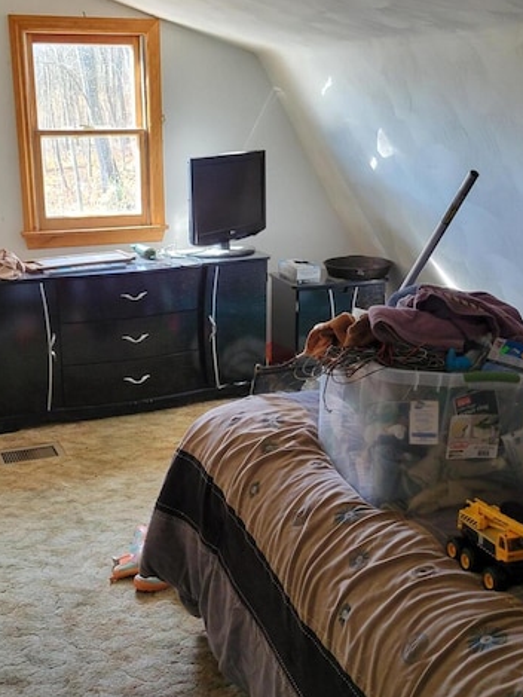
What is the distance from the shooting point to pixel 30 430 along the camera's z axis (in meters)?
4.33

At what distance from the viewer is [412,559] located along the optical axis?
5.41 feet

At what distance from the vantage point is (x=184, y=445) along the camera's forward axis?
2511 millimetres

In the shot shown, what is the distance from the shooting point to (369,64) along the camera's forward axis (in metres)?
3.66

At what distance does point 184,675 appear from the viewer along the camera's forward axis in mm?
2399

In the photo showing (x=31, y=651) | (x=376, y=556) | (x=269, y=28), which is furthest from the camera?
(x=269, y=28)

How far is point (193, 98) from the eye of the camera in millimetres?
4976

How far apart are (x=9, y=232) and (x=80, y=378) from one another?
2.98 ft

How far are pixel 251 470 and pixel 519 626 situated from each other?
90 cm

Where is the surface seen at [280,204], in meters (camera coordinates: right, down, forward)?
(0.11, -0.86, 5.32)

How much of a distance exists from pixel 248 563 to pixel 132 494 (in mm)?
1661

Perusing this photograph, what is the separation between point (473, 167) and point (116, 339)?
1.96 metres

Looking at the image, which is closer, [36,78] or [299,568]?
[299,568]

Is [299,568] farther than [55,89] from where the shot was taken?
No

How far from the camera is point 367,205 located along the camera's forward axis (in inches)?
193

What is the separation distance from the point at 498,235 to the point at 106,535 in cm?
201

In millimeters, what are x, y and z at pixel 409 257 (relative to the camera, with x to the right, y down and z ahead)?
(815, -493, 4897)

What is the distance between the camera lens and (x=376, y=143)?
417 cm

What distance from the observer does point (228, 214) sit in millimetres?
4819

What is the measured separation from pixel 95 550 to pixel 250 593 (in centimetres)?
125

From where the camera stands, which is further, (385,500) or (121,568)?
(121,568)

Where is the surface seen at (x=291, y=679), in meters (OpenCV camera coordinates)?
(0.07, 0.71, 1.80)

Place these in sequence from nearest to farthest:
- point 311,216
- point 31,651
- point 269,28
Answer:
point 31,651 → point 269,28 → point 311,216
